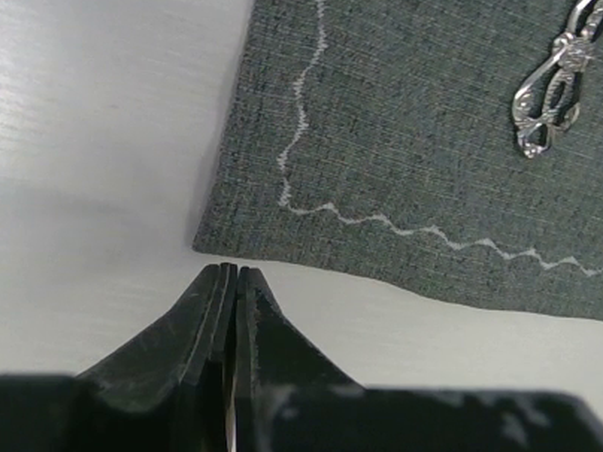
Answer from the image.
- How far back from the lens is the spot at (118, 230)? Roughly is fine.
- 16 cm or so.
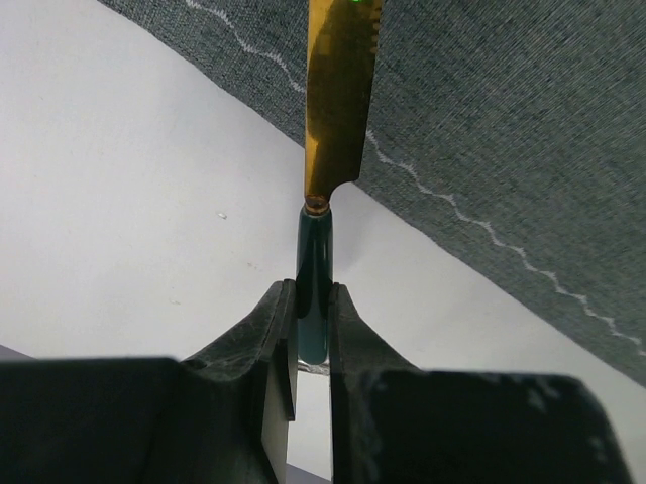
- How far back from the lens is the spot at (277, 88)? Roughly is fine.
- 14 cm or so.
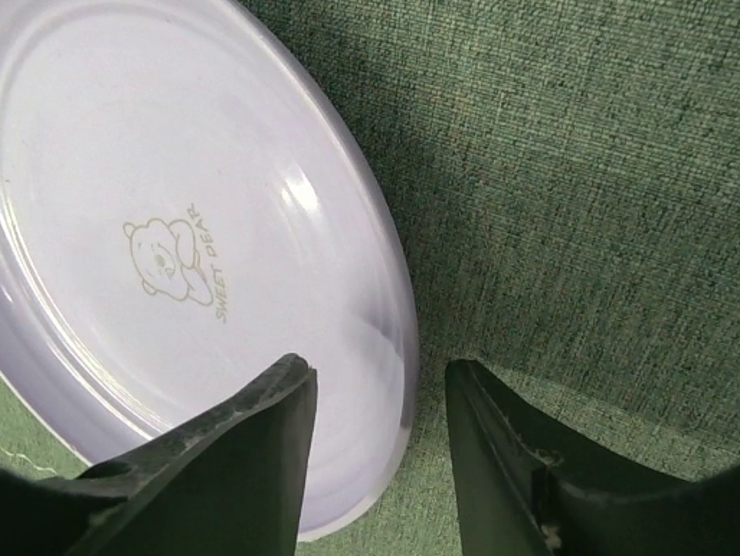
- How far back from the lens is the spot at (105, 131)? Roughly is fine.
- 18 cm or so.
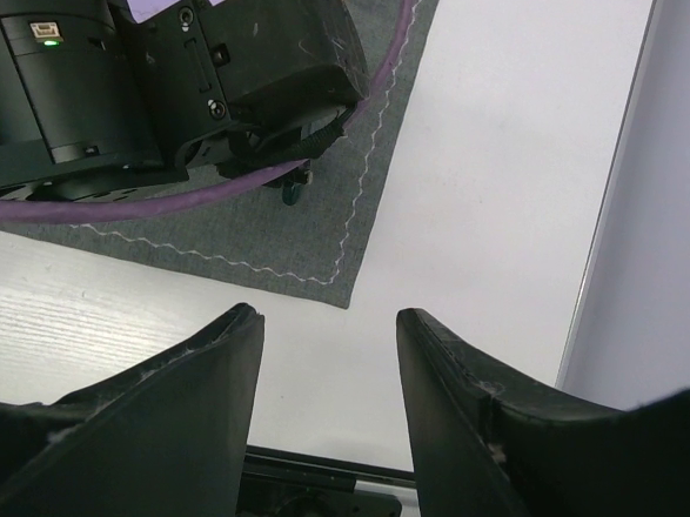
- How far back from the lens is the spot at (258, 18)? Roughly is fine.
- 17 cm or so.
